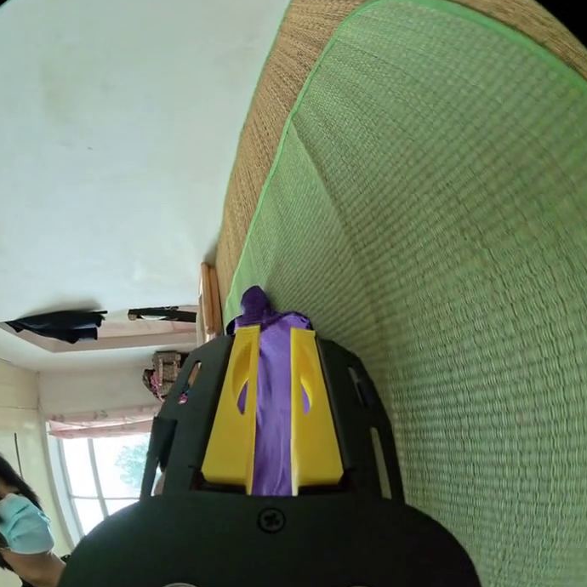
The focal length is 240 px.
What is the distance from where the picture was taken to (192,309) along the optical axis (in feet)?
5.019

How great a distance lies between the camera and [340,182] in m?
0.225

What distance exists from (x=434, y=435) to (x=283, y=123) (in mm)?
441

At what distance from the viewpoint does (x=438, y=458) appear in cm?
11.9

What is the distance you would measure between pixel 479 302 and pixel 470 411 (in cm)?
6.4

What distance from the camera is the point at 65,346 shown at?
1698 millimetres

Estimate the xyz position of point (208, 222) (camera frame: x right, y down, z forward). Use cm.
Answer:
(-31.0, -27.4, 85.2)

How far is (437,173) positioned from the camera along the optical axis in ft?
0.436

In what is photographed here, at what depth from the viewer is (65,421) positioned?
1.933m

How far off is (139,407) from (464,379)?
3489 millimetres

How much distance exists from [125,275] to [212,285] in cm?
47.4

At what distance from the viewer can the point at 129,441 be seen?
7.934 feet

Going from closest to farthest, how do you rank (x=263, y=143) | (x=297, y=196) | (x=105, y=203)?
(x=297, y=196) → (x=263, y=143) → (x=105, y=203)

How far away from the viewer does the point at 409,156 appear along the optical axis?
5.94 inches

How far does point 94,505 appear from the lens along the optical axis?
5.803ft

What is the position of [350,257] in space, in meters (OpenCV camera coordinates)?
(0.052, -0.034, 0.218)

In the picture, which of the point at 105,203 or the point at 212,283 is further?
the point at 212,283

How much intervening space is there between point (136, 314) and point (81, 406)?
237.8 centimetres

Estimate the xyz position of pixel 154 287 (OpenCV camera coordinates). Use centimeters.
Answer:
(-75.2, -5.8, 117.0)

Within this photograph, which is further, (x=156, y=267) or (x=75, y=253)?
(x=156, y=267)

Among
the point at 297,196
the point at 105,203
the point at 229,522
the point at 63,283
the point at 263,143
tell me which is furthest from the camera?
the point at 63,283

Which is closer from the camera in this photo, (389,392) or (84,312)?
(389,392)

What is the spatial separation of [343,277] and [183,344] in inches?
94.54
